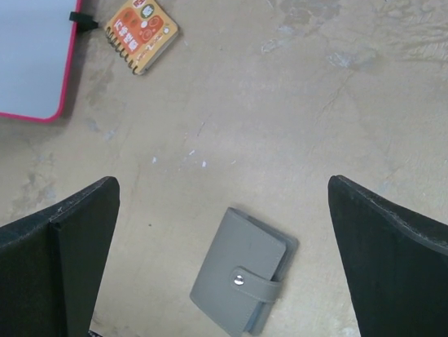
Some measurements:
### Is the grey card holder at column 238, row 286 inside 300 mm of the manipulator's finger tips?
Options: No | Yes
Yes

